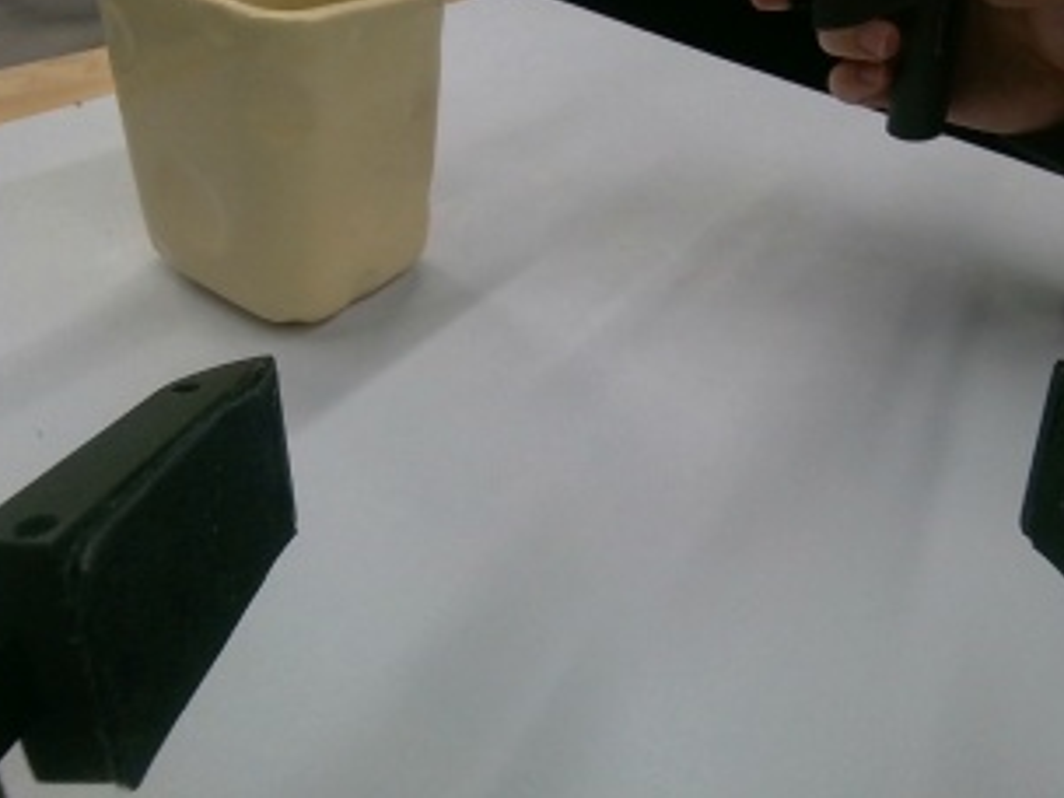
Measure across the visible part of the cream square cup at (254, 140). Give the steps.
Real size ≈ 9.8 cm
Opposite edges: (127, 140), (432, 140)
Apparent size = 432 - 127 = 305 px
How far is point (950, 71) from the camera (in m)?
0.307
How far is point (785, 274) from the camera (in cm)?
36.6
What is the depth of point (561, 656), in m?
0.199
